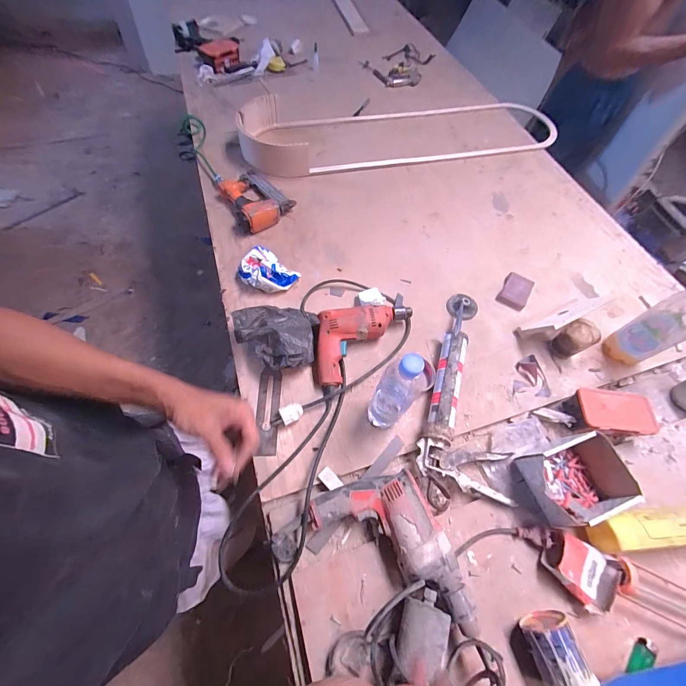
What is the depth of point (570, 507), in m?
0.52
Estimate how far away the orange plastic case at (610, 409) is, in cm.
64.7
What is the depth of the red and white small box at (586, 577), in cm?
52.0
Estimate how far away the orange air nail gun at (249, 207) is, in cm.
91.7
